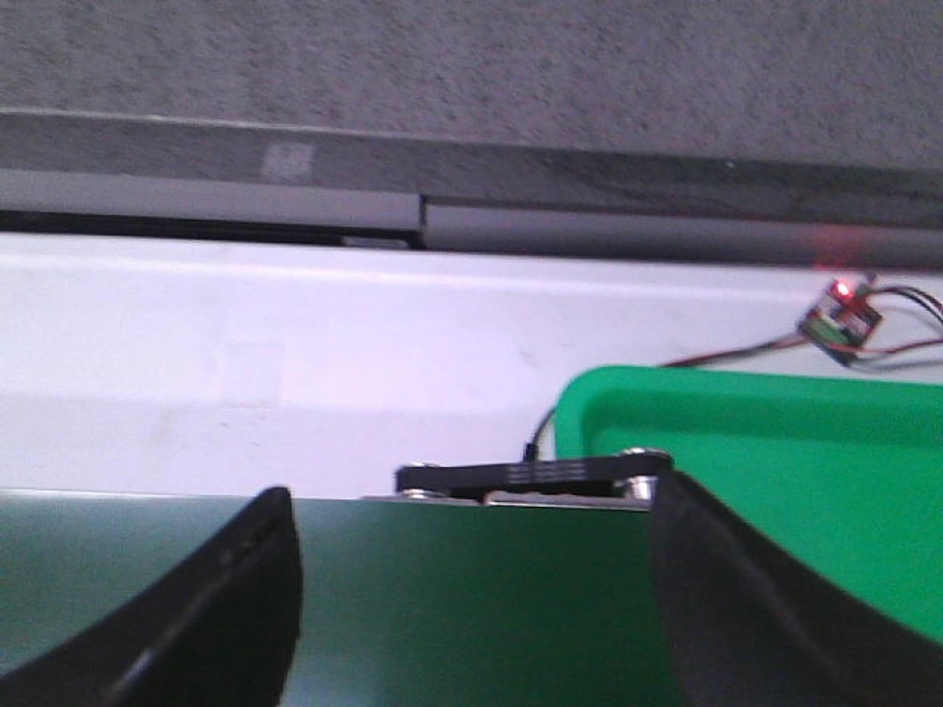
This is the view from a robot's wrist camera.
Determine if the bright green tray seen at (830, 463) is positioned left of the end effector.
no
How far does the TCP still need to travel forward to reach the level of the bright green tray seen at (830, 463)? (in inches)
9.2 inches
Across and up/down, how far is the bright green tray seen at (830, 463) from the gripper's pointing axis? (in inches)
right 7.2 inches, down 4.8 inches
